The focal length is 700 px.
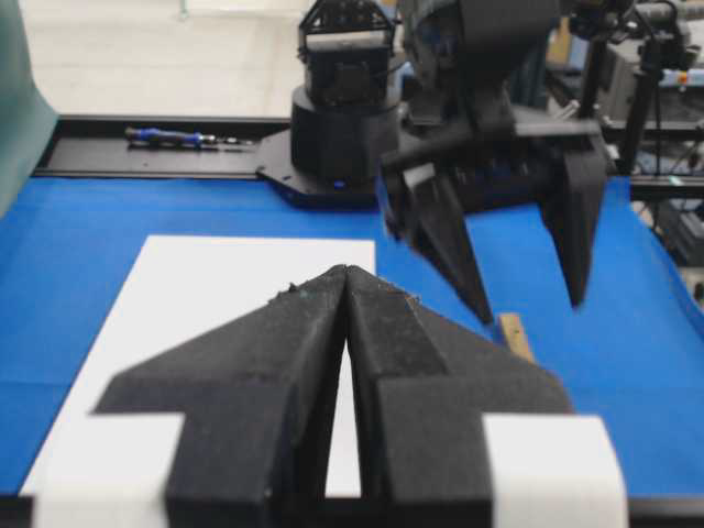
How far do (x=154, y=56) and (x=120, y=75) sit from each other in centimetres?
30.3

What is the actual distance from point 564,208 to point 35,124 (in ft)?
2.167

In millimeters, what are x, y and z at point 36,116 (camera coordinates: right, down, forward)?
(-356, -173, 804)

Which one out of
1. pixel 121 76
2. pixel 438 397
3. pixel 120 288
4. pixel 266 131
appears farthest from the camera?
pixel 121 76

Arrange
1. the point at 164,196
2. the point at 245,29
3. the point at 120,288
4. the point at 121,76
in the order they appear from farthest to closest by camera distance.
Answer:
1. the point at 245,29
2. the point at 121,76
3. the point at 164,196
4. the point at 120,288

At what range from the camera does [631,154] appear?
0.859 metres

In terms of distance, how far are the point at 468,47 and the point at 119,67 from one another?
3226 mm

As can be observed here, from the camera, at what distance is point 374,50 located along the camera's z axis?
0.684m

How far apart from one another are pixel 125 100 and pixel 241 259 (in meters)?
2.489

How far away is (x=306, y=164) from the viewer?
765 mm

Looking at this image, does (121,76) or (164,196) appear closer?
(164,196)

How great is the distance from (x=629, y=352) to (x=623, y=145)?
0.828 m

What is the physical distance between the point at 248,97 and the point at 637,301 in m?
2.545

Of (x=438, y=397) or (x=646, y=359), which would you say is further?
(x=646, y=359)

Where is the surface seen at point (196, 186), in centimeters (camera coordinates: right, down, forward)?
(-16.4, -8.7, 76.6)

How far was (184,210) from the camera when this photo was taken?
2.372 feet

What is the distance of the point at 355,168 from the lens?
29.52 inches

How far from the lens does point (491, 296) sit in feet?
2.043

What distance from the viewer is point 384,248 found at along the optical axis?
67.7 cm

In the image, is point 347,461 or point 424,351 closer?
point 424,351

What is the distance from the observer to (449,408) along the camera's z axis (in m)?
0.061

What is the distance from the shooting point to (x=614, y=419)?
0.100 metres

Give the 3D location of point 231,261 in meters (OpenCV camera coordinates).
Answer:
(-0.106, -0.005, 0.649)
